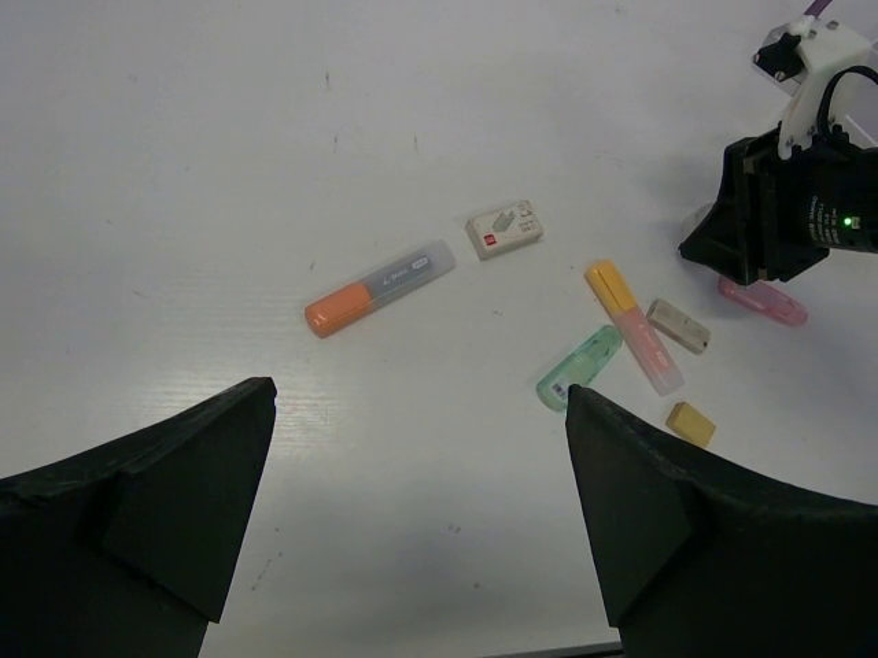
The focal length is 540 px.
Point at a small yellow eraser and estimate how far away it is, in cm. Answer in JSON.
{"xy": [690, 425], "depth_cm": 41.7}
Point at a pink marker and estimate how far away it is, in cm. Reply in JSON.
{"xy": [760, 298], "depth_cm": 46.0}
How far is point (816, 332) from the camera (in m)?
0.478
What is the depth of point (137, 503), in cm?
8.3
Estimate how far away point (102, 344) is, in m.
0.349
